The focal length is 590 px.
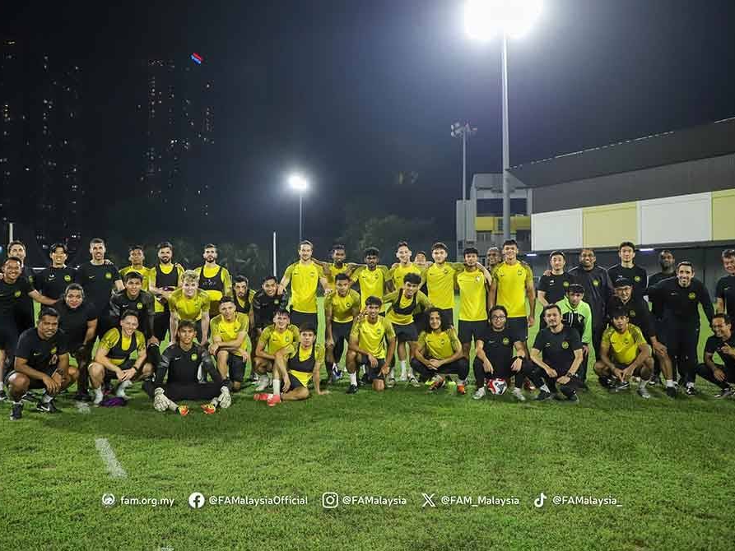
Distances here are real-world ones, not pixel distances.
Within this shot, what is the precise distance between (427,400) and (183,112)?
69.9m

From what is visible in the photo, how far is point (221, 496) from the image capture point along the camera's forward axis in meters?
3.82

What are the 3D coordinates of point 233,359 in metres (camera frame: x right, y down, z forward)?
(-1.68, 1.06, 7.43)

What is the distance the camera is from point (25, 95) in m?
64.9

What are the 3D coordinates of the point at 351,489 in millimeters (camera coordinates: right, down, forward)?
(-104, 1422, 3943)

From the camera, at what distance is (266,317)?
8.57m

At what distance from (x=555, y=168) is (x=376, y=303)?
2671cm

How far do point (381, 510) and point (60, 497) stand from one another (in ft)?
6.79

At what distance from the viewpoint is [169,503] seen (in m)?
3.71

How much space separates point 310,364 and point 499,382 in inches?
88.0

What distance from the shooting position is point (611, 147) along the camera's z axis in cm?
2872

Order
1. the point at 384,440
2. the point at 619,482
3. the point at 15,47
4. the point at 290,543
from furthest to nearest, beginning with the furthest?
the point at 15,47, the point at 384,440, the point at 619,482, the point at 290,543

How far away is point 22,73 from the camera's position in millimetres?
64537

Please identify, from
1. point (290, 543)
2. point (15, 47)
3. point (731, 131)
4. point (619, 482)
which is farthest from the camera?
point (15, 47)

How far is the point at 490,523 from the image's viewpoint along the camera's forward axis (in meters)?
3.46

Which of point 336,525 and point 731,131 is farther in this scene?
point 731,131

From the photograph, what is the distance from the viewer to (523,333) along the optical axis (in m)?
7.86

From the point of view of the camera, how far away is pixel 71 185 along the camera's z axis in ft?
216

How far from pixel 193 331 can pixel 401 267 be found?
10.9 ft

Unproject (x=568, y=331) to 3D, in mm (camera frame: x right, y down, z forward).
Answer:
(2362, 664, 7018)

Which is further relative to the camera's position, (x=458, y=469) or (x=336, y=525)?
(x=458, y=469)

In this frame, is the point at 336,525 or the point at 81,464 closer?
the point at 336,525

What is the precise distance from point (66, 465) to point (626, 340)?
6.24 meters
